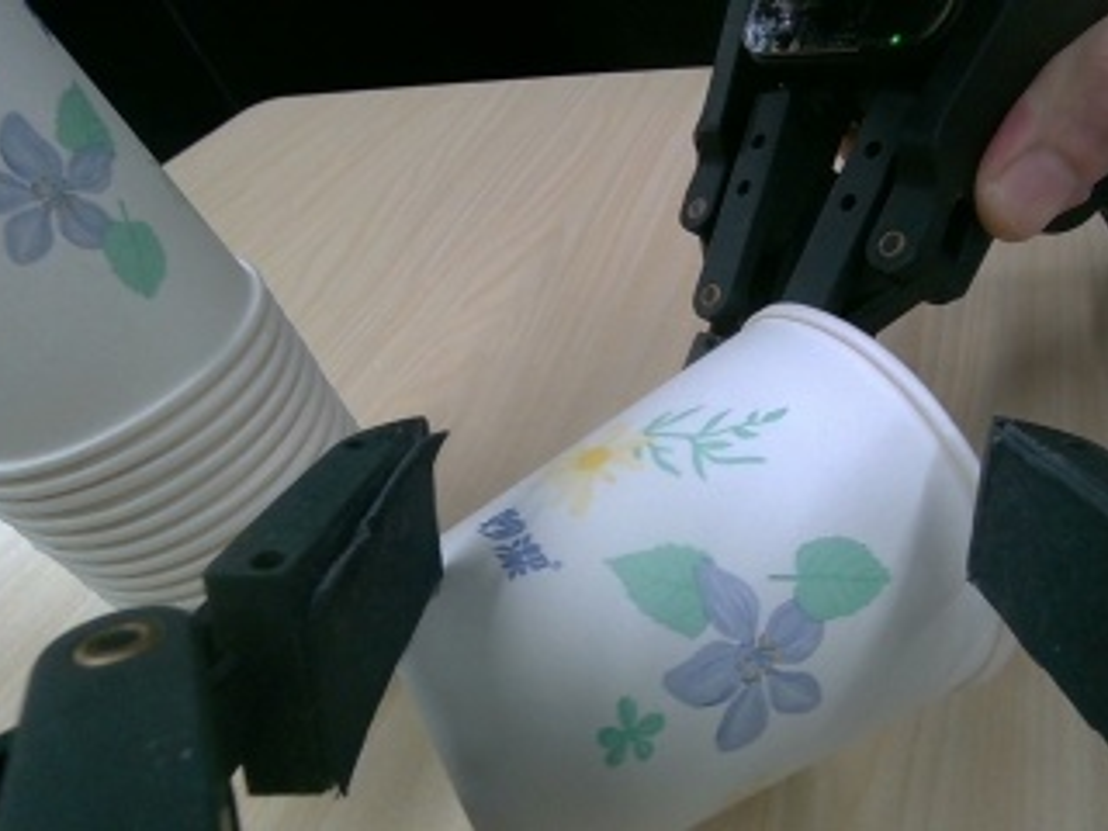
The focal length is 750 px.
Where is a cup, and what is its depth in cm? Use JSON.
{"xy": [704, 607], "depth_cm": 8.9}
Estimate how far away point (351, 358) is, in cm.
32.2
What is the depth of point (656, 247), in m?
0.340
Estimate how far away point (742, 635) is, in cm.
9.0
